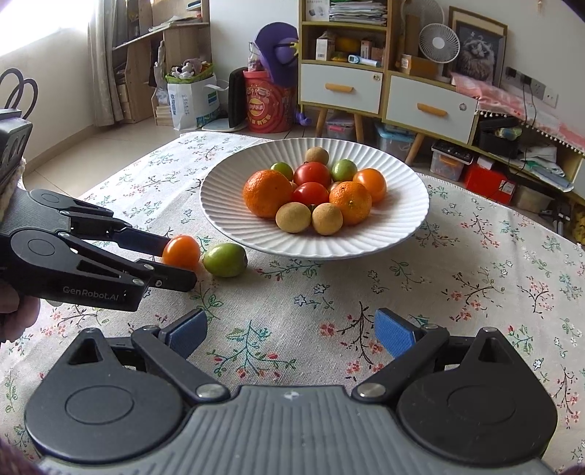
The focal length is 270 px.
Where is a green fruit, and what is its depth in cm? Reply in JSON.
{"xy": [226, 259], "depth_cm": 19.6}
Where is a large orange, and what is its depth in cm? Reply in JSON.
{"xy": [267, 190], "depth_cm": 21.2}
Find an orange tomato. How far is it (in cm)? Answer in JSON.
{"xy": [181, 253], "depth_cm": 20.2}
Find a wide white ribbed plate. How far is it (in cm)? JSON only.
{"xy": [399, 215], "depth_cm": 21.2}
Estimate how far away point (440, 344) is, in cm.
7.4
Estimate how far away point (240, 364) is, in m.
0.156
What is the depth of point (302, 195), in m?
0.227
